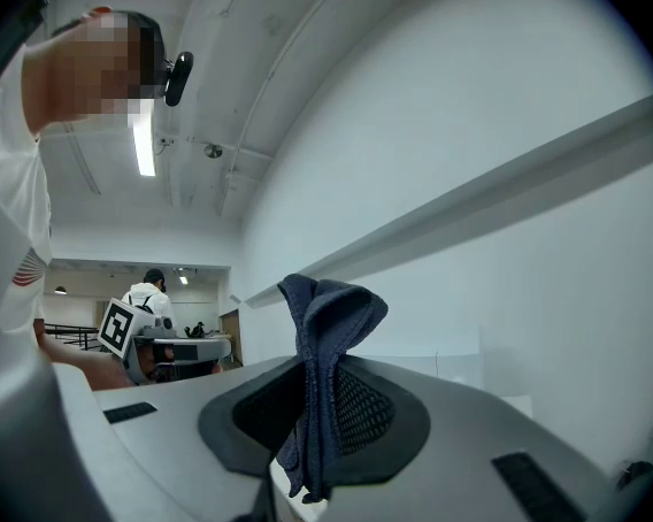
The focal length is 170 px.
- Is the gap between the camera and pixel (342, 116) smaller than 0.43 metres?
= No.
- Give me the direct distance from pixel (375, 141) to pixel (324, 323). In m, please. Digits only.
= 1.001
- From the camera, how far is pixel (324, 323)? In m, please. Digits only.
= 0.102
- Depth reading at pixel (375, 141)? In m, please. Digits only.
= 0.804
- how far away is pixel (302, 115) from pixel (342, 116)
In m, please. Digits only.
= 0.799
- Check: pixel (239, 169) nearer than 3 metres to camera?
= Yes.
